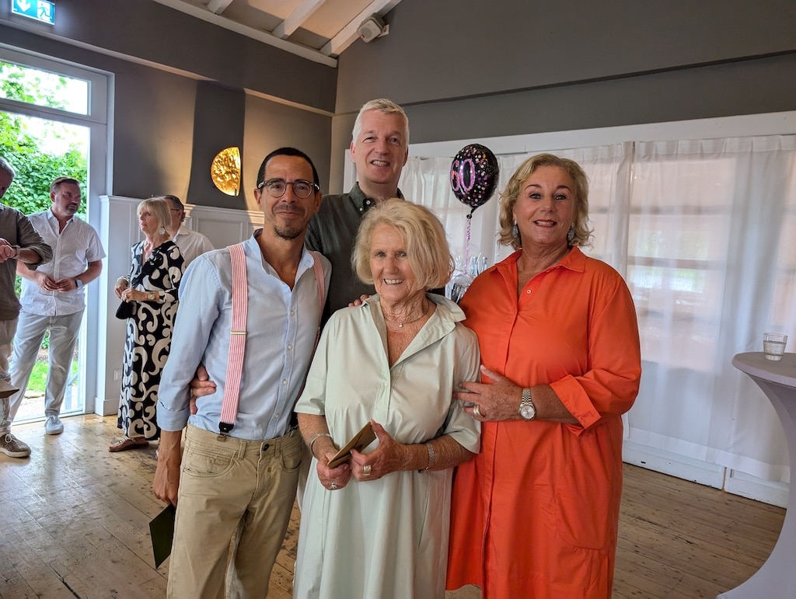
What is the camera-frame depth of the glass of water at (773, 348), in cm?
221.5
